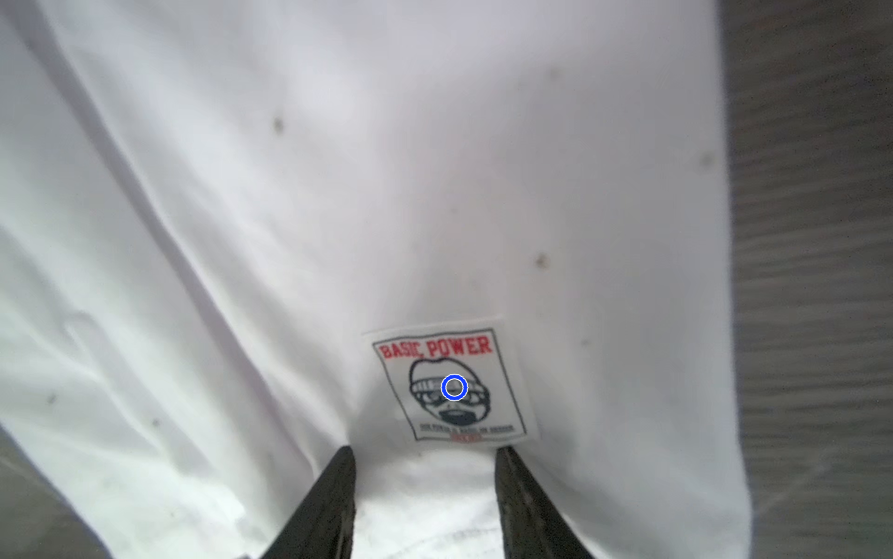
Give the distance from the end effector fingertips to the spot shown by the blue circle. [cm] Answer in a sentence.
The Euclidean distance from the gripper fingertips to the spot shown by the blue circle is 2.6 cm.
